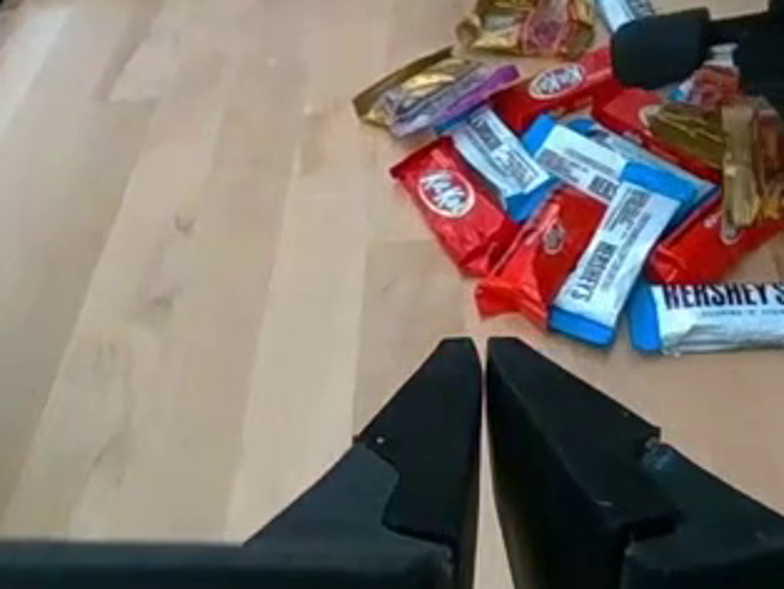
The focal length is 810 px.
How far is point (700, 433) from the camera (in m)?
0.315
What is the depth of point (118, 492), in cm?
33.0
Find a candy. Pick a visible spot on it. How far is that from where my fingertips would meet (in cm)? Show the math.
Where the fingertips would meet: at (482, 388), depth ≈ 11.0 cm
Candy: at (692, 315), depth ≈ 33.3 cm
Forward = object depth - fingertip depth = 33.3 - 11.0 = 22.3 cm
Right of the fingertips ≈ 10.8 cm
Down from the fingertips ≈ 0.9 cm
Straight-line distance = √(forward² + right² + down²) = √(22.3² + 10.8² + 0.9²) = 24.8 cm
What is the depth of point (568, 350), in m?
0.347
